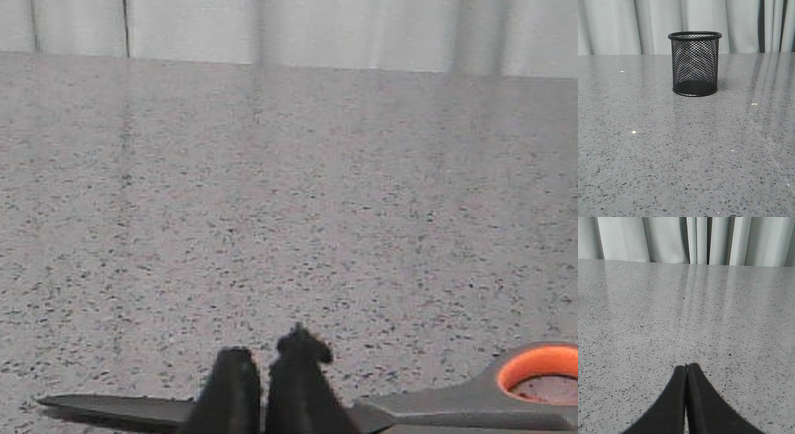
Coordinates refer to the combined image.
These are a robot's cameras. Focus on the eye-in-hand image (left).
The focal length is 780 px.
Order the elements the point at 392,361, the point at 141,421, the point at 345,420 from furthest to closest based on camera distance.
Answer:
the point at 392,361, the point at 141,421, the point at 345,420

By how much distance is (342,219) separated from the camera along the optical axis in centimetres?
38.1

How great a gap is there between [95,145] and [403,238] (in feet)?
0.621

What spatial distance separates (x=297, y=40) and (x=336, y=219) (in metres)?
0.291

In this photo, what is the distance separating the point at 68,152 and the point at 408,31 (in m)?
0.301

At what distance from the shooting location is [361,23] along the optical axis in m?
0.617

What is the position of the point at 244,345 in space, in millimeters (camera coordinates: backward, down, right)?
(-281, 46, -16)

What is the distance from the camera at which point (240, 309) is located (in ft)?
0.991

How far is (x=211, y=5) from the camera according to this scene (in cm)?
59.7

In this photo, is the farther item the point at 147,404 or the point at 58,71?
the point at 58,71

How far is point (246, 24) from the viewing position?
1.992 feet

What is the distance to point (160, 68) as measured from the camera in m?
0.599

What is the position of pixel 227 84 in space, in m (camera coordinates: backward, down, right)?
(-0.572, -0.098, -0.045)

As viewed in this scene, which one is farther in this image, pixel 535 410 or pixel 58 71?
pixel 58 71

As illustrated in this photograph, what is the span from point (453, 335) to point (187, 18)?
0.389 meters

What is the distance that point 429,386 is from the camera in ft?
0.884

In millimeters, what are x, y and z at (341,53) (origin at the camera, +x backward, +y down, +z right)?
(-631, -132, 42)

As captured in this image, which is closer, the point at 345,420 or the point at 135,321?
the point at 345,420

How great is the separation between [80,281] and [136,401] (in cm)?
8.4

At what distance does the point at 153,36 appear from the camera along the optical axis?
1.987 feet

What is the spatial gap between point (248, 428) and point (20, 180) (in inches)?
13.28

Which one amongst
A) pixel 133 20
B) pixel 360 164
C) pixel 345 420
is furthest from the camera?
pixel 133 20

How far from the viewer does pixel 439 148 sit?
479mm
